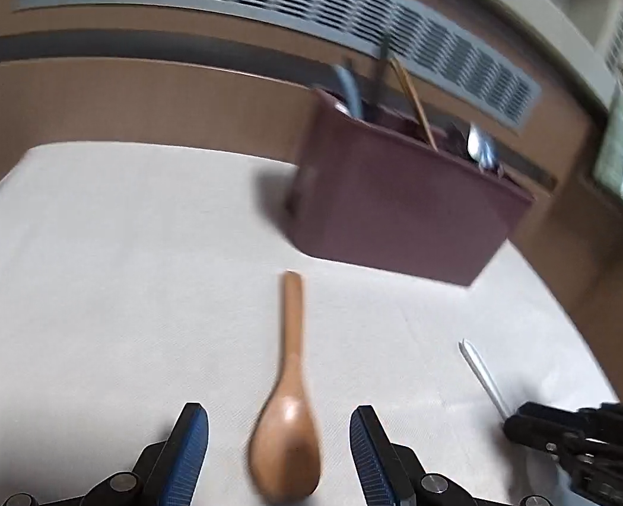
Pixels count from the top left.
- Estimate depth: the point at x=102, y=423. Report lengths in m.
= 0.117
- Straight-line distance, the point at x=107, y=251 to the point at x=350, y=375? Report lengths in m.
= 0.160
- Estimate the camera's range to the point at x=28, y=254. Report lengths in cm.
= 17.2
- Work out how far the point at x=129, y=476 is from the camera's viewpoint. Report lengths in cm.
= 6.5
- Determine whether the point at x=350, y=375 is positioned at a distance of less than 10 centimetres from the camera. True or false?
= false
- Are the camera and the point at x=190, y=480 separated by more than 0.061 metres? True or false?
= true
